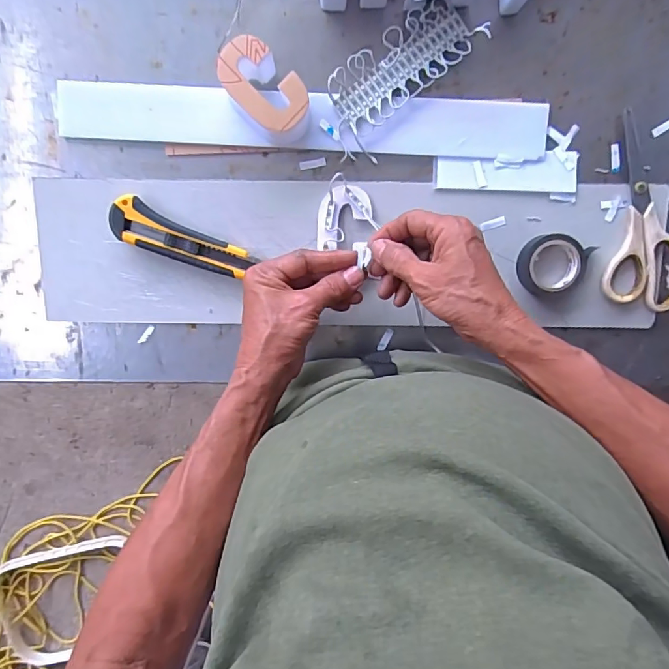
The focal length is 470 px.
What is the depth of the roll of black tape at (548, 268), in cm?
45.6
